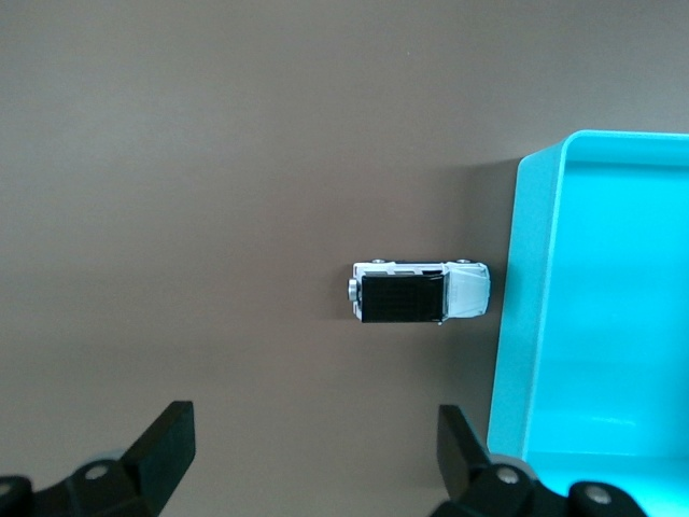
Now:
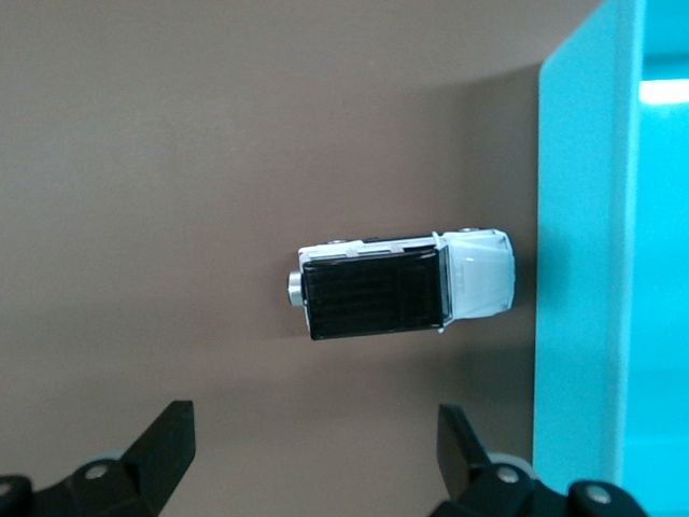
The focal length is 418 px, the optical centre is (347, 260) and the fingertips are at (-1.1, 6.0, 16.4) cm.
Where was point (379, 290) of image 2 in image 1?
[406, 296]
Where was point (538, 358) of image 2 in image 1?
[499, 345]
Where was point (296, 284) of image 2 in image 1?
[353, 287]
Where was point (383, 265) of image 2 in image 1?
[410, 281]
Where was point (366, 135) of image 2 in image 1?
[403, 193]
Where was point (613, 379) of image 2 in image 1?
[533, 366]
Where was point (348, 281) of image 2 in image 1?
[387, 289]
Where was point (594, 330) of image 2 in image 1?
[531, 331]
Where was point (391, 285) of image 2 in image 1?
[413, 294]
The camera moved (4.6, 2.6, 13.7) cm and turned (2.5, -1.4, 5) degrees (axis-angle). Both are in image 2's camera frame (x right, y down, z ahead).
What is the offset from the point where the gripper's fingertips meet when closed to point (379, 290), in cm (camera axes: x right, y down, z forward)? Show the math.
Match in image 1: (406, 296)
Lens distortion: small
With the camera's turn undone = (406, 296) rotated by (-2.5, 1.4, -5) degrees = (420, 309)
Disparity in x = 420 - 379 = 41 px
Pixels from centre = 420 - 347 = 73 px
Depth = (focal length * move right - pixels from centre * move ahead) / disparity = (418 * 4.6 - 73 * 13.7) / 41 = (1922.8 - 1000.1) / 41 = 922.7 / 41 = 22.5 cm
Right of the camera = (x - centre x) * depth / focal length = (379 - 347) * 22.5 / 418 = 1.7 cm
Down from the camera = (y - centre y) * depth / focal length = (290 - 260) * 22.5 / 418 = 1.6 cm
From the fingertips = (right, down, depth) - fingertips = (1.7, 1.6, 22.5) - (-1.1, 6.0, 16.4) = (2.8, -4.4, 6.1) cm
Would the fingertips close on that exact spot? no
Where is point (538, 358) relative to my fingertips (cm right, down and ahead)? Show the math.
Match in image 1: (499, 345)
Lens distortion: small
With the camera's turn undone = (499, 345) rotated by (-2.5, 1.4, -5) degrees = (520, 351)
Disparity in x = 520 - 538 = -18 px
Pixels from centre = 520 - 347 = 173 px
Depth = (focal length * move right - pixels from centre * move ahead) / disparity = (418 * 4.6 - 173 * 13.7) / (-18) = (1922.8 - 2370.1) / (-18) = -447.3 / (-18) = 24.9 cm
Right of the camera ≈ 11.6 cm
Down from the camera ≈ 5.9 cm
From the fingertips = (right, down, depth) - fingertips = (11.6, 5.9, 24.9) - (-1.1, 6.0, 16.4) = (12.7, -0.1, 8.5) cm
Would the fingertips close on that exact spot? no
